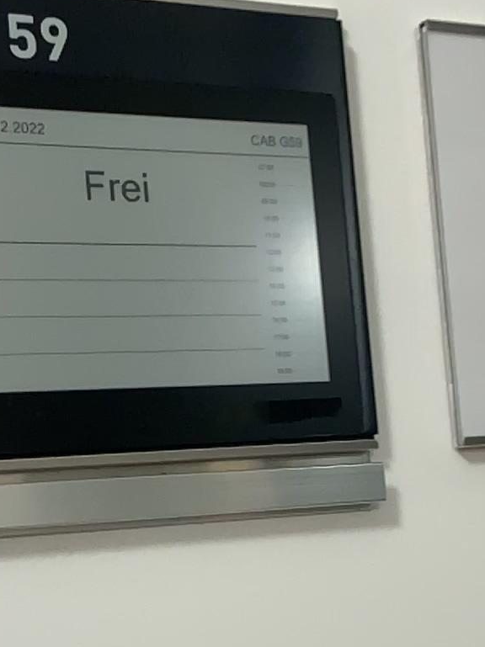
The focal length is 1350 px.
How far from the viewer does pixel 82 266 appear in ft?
1.92

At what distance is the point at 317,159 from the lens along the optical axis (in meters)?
0.64

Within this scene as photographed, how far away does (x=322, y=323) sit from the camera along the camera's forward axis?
0.64m

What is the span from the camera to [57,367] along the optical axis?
1.90ft

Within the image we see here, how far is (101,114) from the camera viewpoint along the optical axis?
602 mm

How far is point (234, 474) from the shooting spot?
61cm

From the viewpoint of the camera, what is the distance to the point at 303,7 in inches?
26.4

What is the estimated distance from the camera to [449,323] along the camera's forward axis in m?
0.68

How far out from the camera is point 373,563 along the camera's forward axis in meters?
0.63
